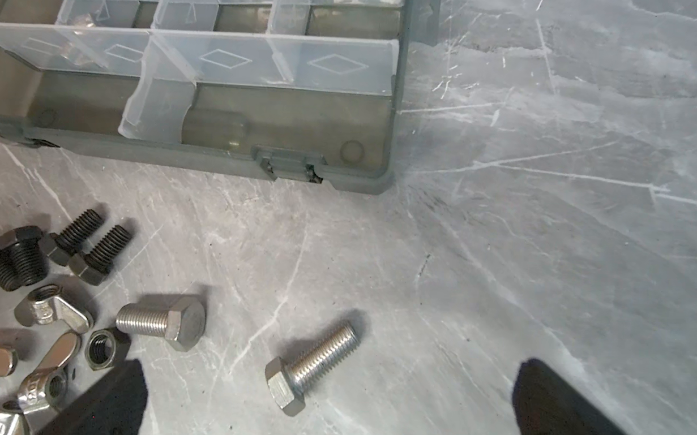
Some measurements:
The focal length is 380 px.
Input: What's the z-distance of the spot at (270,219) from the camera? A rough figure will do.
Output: It's 24 cm away.
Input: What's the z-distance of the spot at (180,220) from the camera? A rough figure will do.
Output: It's 25 cm away.
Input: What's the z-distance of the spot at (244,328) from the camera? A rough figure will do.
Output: It's 23 cm away.
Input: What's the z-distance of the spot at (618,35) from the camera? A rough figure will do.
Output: It's 23 cm away.
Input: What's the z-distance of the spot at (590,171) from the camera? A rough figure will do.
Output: It's 22 cm away.
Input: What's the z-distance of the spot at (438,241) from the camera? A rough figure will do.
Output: It's 23 cm away.
